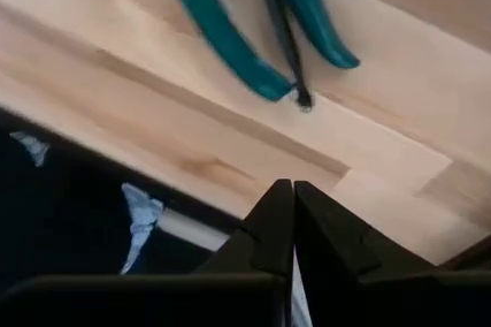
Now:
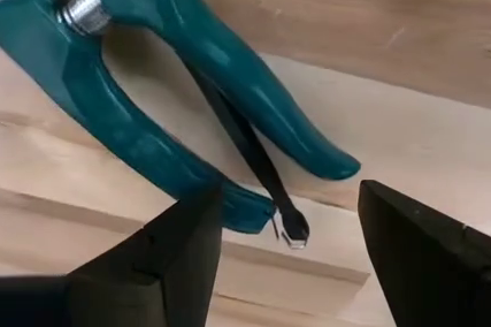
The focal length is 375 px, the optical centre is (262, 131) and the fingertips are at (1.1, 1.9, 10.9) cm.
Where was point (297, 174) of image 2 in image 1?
[315, 63]
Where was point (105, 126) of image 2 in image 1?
out of view
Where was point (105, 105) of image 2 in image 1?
out of view
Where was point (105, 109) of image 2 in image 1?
out of view
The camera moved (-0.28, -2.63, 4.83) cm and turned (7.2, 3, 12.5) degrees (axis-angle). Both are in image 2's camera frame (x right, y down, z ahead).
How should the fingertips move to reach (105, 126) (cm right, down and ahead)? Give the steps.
In image 1: out of view, so can't triangulate
Estimated depth ≈ 10.0 cm
Right of the camera = (x - centre x) · depth / focal length = (105 - 262) · 10.0 / 375 = -4.2 cm
Down from the camera = (y - centre y) · depth / focal length = (126 - 131) · 10.0 / 375 = -0.1 cm
From the fingertips = (right, down, depth) - fingertips = (-4.2, -0.1, 10.0) - (1.1, 1.9, 10.9) = (-5.3, -2.0, -0.9) cm
Would the fingertips close on that exact spot? no
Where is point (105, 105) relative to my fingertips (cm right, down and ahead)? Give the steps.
In image 1: out of view, so can't triangulate
Estimated depth ≈ 9.8 cm
Right of the camera = (x - centre x) · depth / focal length = (105 - 262) · 9.8 / 375 = -4.1 cm
Down from the camera = (y - centre y) · depth / focal length = (105 - 131) · 9.8 / 375 = -0.7 cm
From the fingertips = (right, down, depth) - fingertips = (-4.1, -0.7, 9.8) - (1.1, 1.9, 10.9) = (-5.2, -2.6, -1.1) cm
Would the fingertips close on that exact spot? no
